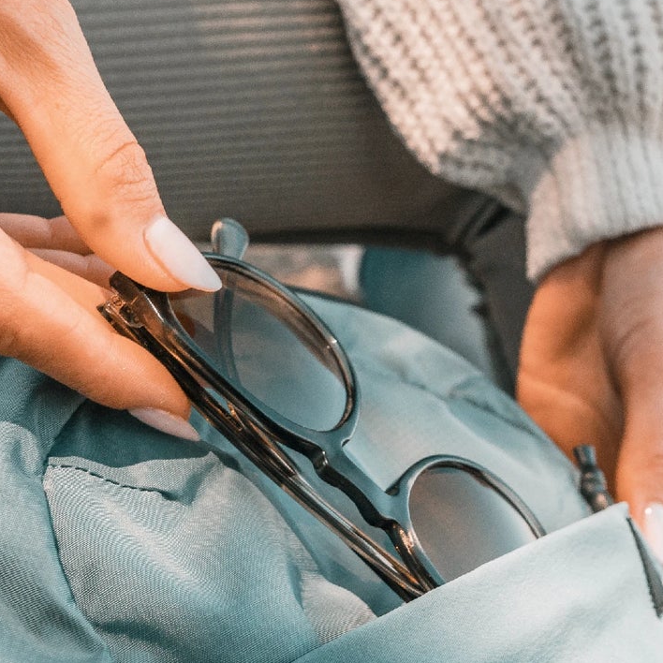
The sunglass lens near [266, 350] — real length? Answer in cm.
4.9
How far off is the sunglass lens near [266, 350] from whoever took this picture? Answer in cm.
34.3
